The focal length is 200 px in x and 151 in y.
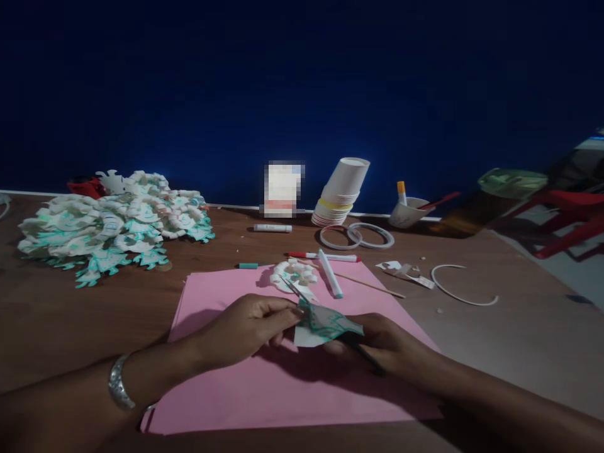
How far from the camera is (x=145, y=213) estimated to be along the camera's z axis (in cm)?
31.6

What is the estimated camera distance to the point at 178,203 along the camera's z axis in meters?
0.396

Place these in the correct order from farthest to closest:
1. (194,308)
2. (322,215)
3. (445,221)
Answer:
(445,221), (322,215), (194,308)

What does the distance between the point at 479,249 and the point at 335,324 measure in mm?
445

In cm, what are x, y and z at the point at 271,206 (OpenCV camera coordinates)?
(-7.4, -6.4, 47.6)

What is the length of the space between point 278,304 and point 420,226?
0.459 m

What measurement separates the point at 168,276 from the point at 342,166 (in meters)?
0.392

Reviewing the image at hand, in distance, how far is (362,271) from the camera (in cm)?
38.7

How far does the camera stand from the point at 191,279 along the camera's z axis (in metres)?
0.295

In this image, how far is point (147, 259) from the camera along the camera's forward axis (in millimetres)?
305

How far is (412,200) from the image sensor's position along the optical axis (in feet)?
1.751

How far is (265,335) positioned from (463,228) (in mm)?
528

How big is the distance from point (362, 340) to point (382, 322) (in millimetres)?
33

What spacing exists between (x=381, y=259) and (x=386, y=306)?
0.123 metres

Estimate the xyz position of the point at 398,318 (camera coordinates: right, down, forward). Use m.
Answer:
(0.134, 0.175, 0.322)

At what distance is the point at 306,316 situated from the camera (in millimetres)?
219

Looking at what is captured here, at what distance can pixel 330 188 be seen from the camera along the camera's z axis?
417mm

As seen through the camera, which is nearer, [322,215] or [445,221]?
[322,215]

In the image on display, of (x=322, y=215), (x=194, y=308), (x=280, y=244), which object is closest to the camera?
(x=194, y=308)

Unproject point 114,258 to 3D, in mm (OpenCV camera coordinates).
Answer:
(-307, 71, 275)

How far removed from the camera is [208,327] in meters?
0.179

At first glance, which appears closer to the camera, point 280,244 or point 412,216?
point 280,244

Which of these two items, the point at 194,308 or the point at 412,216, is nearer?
the point at 194,308
